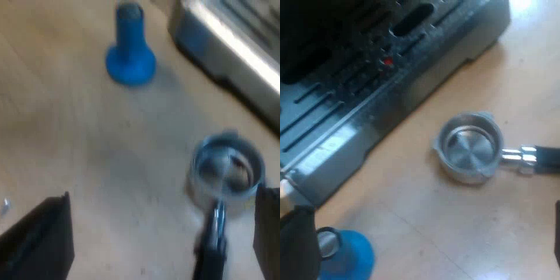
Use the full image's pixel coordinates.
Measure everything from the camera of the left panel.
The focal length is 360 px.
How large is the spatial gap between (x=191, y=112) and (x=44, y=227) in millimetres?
275

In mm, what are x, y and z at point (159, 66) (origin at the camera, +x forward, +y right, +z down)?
(375, 21, -78)

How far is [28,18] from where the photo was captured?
0.399 m

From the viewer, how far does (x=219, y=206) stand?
28.1 centimetres

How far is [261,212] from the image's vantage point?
0.110m

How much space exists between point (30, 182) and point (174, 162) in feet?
0.417

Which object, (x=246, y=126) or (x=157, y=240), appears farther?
(x=246, y=126)

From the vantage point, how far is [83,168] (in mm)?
320

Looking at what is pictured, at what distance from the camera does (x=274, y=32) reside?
12.81 inches

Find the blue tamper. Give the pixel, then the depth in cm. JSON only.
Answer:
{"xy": [131, 55], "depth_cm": 33.7}

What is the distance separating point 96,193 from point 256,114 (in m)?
0.175

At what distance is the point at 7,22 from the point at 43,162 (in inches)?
6.80

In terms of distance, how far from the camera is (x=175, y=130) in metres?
0.340

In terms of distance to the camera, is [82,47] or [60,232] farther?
[82,47]

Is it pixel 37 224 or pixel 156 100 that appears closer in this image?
pixel 37 224

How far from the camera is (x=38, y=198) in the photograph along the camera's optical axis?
30.6cm

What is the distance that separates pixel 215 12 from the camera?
1.092ft

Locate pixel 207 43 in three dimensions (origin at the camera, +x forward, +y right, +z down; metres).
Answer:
(0.337, 0.064, -0.091)
